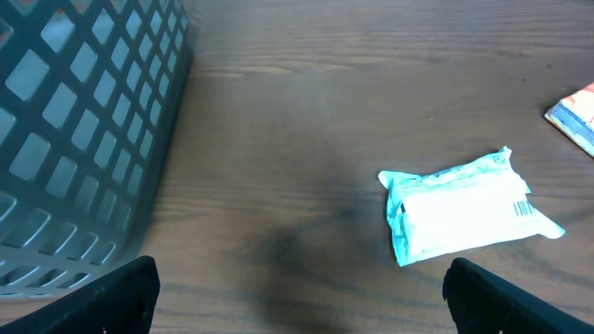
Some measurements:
camera distance difference point column 513, row 90 vs point column 454, row 208:
3.1 in
camera distance difference point column 319, row 170 vs point column 181, row 311:
2.0 in
camera distance difference the wipes pack at column 464, row 209 vs point column 12, row 220:
3.6 in
camera range to point column 237, row 94:
14.1 in
point column 286, row 154 depth value:
12.2 in
